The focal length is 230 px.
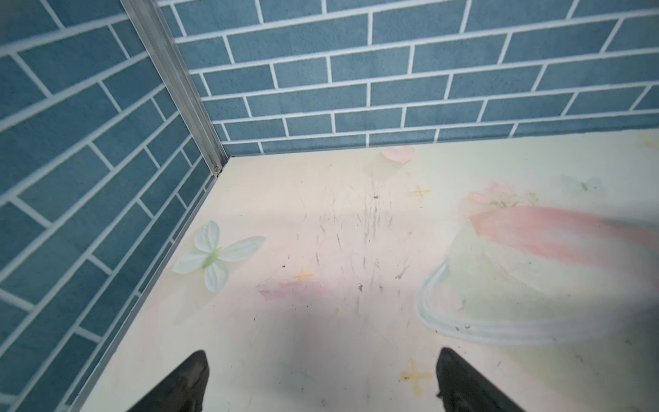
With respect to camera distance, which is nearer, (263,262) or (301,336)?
(301,336)

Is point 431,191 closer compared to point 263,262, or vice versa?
point 263,262

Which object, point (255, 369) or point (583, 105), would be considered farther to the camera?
point (583, 105)

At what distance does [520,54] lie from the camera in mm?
358

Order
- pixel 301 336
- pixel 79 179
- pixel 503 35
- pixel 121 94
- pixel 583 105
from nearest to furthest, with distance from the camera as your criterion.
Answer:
pixel 301 336 < pixel 79 179 < pixel 121 94 < pixel 503 35 < pixel 583 105

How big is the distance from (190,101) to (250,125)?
0.341ft

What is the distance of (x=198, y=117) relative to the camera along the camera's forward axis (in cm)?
42.4

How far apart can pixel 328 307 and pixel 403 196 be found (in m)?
0.182

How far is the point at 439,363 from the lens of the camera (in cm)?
8.6

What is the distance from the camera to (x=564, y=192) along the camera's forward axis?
0.305 metres

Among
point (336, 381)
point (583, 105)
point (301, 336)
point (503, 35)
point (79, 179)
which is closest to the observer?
point (336, 381)

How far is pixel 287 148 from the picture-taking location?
0.486 m

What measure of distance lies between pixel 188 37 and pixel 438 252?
46.3cm

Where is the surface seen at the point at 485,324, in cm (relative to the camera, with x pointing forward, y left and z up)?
(20.5, -13.9, -9.9)

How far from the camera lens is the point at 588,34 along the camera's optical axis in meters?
0.340

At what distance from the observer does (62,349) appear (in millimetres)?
223

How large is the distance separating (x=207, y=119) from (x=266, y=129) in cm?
11.2

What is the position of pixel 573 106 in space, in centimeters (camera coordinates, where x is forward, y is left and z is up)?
(39.7, -38.5, 14.4)

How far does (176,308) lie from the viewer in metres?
0.246

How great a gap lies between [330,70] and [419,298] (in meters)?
0.341

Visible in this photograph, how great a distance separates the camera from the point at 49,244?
0.222 meters

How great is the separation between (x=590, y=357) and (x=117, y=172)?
1.706ft

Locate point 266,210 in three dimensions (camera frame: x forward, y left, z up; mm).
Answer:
(341, 94, -8)
